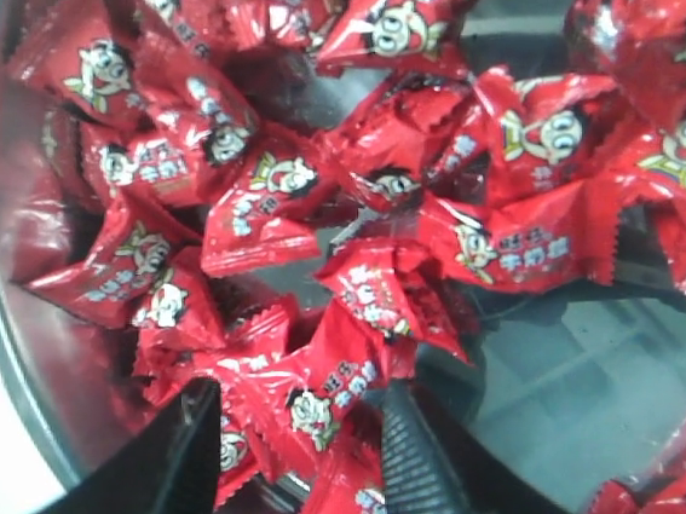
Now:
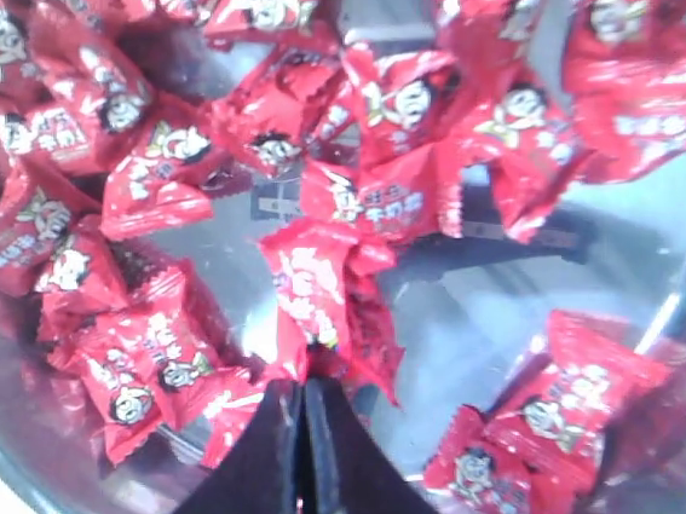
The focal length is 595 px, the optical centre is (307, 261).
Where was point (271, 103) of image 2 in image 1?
[389, 134]
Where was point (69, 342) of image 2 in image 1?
[165, 377]
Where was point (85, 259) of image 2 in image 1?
[183, 294]
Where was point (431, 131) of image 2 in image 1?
[581, 166]
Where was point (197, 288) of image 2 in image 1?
[301, 329]
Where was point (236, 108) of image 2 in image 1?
[350, 139]
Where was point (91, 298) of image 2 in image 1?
[188, 336]
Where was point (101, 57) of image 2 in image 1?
[208, 87]
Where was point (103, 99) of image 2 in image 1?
[208, 131]
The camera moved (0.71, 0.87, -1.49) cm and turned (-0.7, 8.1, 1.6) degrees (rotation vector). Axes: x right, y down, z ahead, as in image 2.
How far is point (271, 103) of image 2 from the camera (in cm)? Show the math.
In image 1: (389, 134)
Lens distortion: small
With the camera's turn undone = (389, 134) rotated by (0.7, -8.1, -1.6) degrees = (301, 126)
Shift in x = 301 - 271 = 30 px
Pixels from centre = 301 - 307 = -6 px
Depth = (focal length × move right - pixels from centre × move ahead) / shift = (595 × 0.71 - (-6) × (-1.49)) / 30 = (422.45 - 8.94) / 30 = 413.51 / 30 = 13.8 cm
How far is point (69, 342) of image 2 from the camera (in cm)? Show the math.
In image 1: (165, 377)
Lens distortion: small
With the camera's turn undone = (165, 377) rotated by (0.7, -8.1, -1.6) degrees = (76, 380)
Shift in y = 380 - 342 = 38 px
Pixels from centre = 380 - 261 = 119 px
Depth = (focal length × move down - pixels from centre × move ahead) / shift = (595 × 0.87 - 119 × (-1.49)) / 38 = (517.65 - (-177.31)) / 38 = 694.96 / 38 = 18.3 cm
